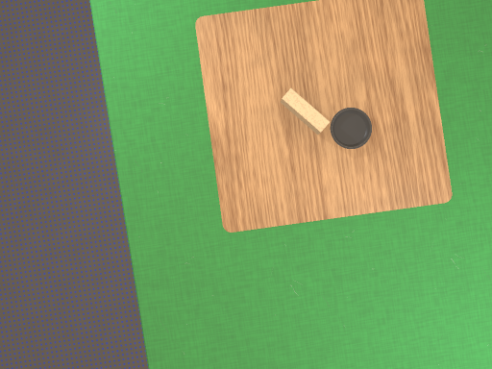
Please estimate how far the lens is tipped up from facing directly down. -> 1°.
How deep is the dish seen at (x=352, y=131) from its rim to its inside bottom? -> 0.7 cm.
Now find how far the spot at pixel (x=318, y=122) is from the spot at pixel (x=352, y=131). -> 5.9 cm.
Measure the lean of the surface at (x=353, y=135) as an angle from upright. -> 90°.
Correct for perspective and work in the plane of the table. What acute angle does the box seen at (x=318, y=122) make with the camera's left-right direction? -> 41°.
